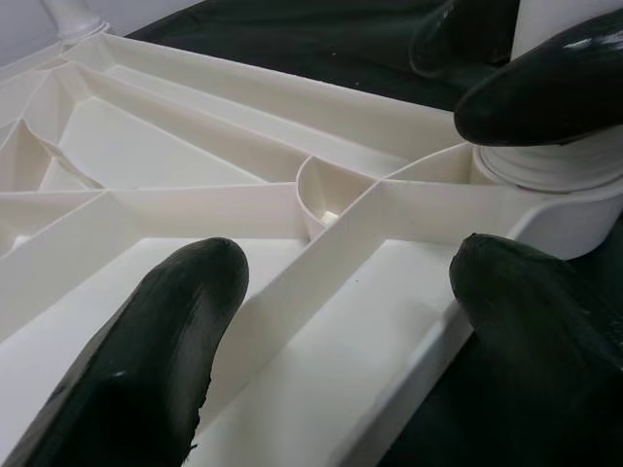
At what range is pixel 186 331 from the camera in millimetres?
53

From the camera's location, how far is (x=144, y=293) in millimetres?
56

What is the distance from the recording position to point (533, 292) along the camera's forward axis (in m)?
0.056

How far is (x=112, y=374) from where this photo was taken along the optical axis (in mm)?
44

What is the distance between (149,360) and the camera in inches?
1.82

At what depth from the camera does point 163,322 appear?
0.050 meters

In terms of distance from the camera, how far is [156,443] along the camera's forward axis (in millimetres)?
45

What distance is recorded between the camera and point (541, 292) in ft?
0.180
